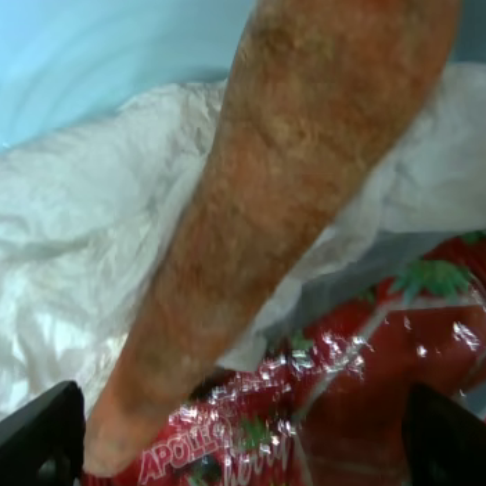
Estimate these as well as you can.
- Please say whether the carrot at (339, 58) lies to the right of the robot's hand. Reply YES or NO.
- YES
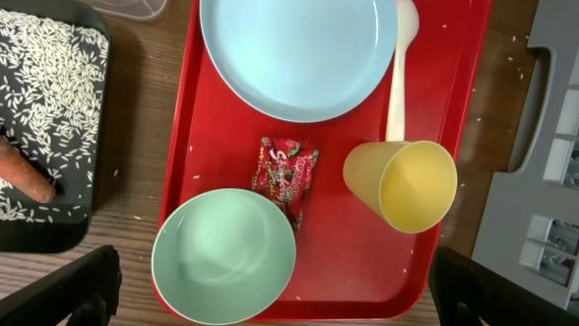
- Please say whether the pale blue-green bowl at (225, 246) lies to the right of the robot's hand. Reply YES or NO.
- NO
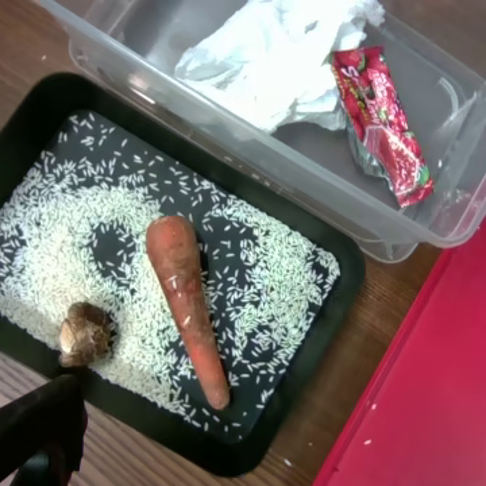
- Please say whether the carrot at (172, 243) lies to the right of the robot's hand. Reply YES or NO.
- NO
